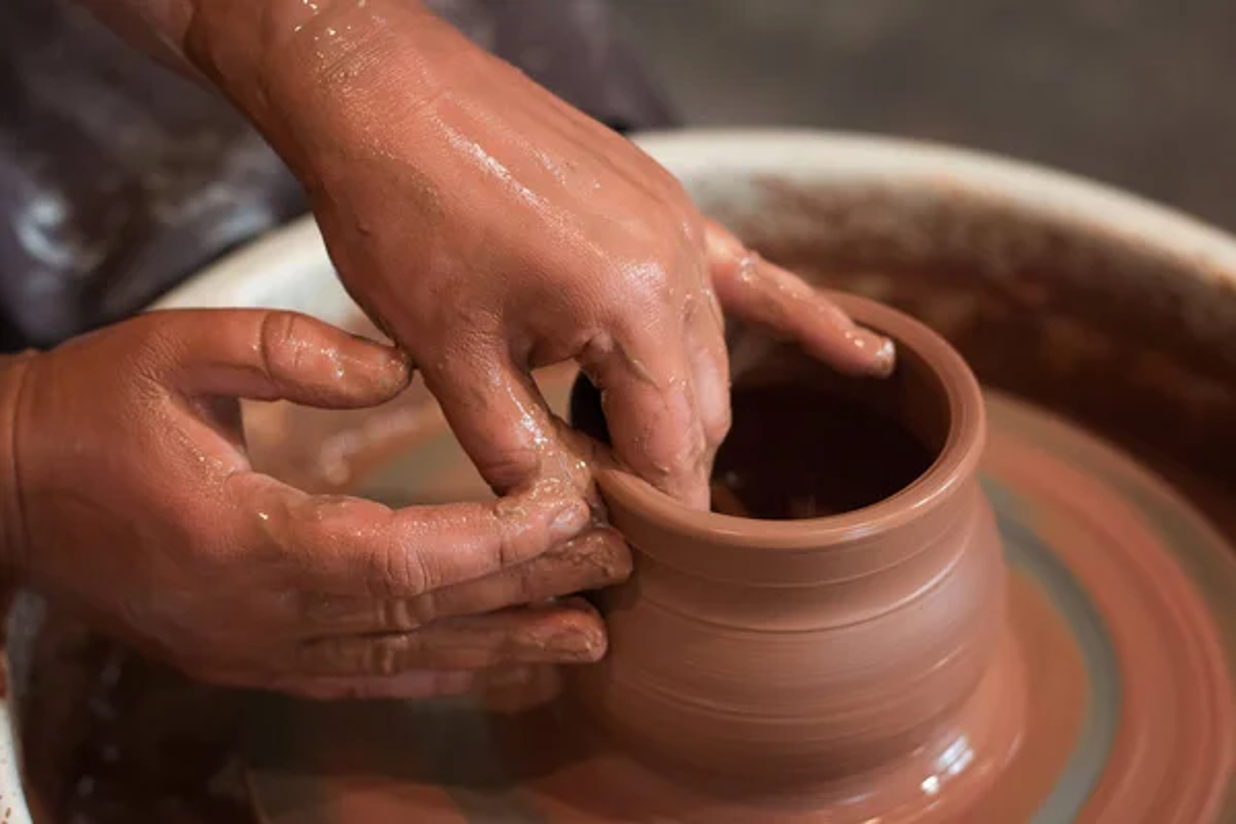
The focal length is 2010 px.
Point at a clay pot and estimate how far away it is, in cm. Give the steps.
Pixel: (806, 588)
Edges: (678, 769), (963, 361)
Span in the image = √((963 − 678)² + (769 − 361)²) = 498 px
Physical span ≈ 12.0 cm
Distance from the camera = focal length × physical span ÷ span in the image = 2010 × 12.0 ÷ 498 = 48.4 cm
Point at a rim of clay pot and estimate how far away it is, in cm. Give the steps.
Pixel: (857, 520)
Edges: (672, 532), (981, 396)
Span in the image = √((981 − 672)² + (532 − 396)²) = 338 px
Physical span ≈ 8.0 cm
Distance from the camera = focal length × physical span ÷ span in the image = 2010 × 8.0 ÷ 338 = 47.6 cm
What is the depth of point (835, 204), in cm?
69.4
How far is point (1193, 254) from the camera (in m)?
0.632
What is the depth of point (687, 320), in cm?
48.7
